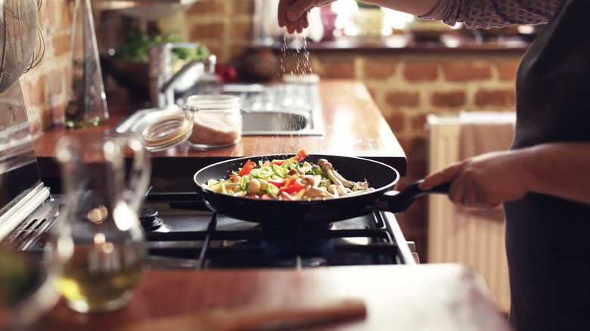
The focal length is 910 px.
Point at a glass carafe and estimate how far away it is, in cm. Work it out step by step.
Pixel: (100, 220)
Opposite edges: (94, 310), (104, 137)
Size in pixels = √((104 - 94)² + (310 - 137)²) = 173 px
Physical size ≈ 18.7 cm
Distance = focal length × physical size / size in pixels = 910 × 18.7 / 173 = 98.4 cm
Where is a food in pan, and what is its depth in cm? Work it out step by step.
Pixel: (288, 180)
Opposite edges: (203, 184), (368, 183)
Size in pixels = √((368 - 203)² + (184 - 183)²) = 165 px
Physical size ≈ 23.4 cm
Distance = focal length × physical size / size in pixels = 910 × 23.4 / 165 = 129.1 cm
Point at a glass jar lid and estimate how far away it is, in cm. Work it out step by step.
Pixel: (167, 132)
Opposite edges: (144, 140), (192, 124)
Size in pixels = √((192 - 144)² + (140 - 124)²) = 51 px
Physical size ≈ 8.7 cm
Distance = focal length × physical size / size in pixels = 910 × 8.7 / 51 = 155.2 cm
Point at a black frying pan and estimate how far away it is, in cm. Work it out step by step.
Pixel: (316, 206)
Opposite edges: (200, 197), (448, 188)
Size in pixels = √((448 - 200)² + (197 - 188)²) = 248 px
Physical size ≈ 32.7 cm
Distance = focal length × physical size / size in pixels = 910 × 32.7 / 248 = 120.0 cm
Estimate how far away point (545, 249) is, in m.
1.239
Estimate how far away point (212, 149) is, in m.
1.572
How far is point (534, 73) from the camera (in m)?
1.267
